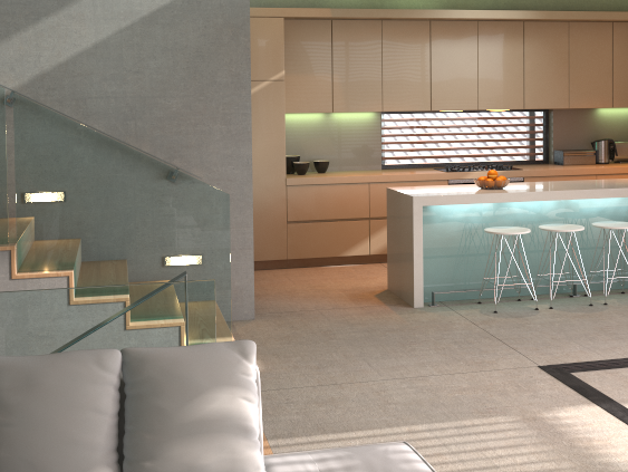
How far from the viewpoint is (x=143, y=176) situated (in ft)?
20.1

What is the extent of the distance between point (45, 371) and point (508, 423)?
8.87ft

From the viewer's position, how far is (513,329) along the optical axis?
7.22 m

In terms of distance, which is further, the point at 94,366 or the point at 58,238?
the point at 58,238

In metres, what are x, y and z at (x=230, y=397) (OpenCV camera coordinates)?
(-0.28, 0.55, 3.50)

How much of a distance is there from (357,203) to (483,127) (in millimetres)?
1950

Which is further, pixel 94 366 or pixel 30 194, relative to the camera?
pixel 30 194

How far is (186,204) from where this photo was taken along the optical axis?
20.4 feet

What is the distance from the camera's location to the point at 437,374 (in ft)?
20.2

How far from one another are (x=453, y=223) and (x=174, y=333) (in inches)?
173

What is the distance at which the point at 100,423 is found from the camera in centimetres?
344

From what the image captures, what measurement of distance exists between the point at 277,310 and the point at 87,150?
8.28 feet

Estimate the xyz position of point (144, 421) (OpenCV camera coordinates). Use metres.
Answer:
(-0.57, 0.62, 3.46)

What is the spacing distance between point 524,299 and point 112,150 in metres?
3.82

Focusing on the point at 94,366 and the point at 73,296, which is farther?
the point at 73,296

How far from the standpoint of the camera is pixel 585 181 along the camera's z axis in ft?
29.2

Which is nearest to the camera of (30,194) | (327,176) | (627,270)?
(30,194)

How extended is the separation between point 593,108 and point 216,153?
5.24m

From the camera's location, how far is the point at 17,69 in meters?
7.16

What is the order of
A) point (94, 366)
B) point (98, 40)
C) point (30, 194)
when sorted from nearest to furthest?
1. point (94, 366)
2. point (30, 194)
3. point (98, 40)

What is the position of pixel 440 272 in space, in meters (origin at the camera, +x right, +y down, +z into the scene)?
(1.04, 0.30, 8.19)

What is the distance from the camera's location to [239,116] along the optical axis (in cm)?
752

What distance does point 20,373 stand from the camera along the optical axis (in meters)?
3.40
